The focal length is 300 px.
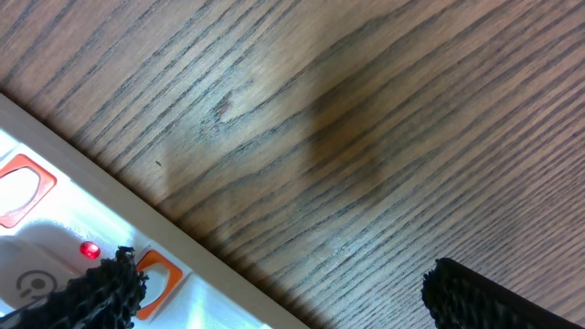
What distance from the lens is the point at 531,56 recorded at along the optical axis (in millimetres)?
110

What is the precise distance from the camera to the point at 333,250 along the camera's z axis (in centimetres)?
12.7

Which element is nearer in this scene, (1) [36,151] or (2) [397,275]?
(1) [36,151]

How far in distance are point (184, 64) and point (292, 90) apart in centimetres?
4.1

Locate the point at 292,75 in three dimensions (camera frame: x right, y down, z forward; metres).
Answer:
(0.001, -0.033, 0.111)

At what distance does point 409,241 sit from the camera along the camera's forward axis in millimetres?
126

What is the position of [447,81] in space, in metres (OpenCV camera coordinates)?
(0.060, -0.031, 0.112)

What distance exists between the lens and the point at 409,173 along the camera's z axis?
0.393 ft

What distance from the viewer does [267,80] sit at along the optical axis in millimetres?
112

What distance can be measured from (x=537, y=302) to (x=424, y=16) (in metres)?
0.136

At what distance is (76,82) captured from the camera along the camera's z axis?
11.2 centimetres

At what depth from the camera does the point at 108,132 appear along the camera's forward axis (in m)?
0.116

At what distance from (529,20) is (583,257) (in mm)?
104

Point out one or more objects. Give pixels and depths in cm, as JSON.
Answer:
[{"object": "small red lamp", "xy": [89, 249], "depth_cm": 10.0}, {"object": "orange-red switch", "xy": [154, 273], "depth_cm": 10.6}]

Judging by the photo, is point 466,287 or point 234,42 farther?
point 234,42

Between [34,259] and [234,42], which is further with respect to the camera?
[234,42]

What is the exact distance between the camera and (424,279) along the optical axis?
0.428ft

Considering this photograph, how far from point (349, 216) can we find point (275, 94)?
0.058m
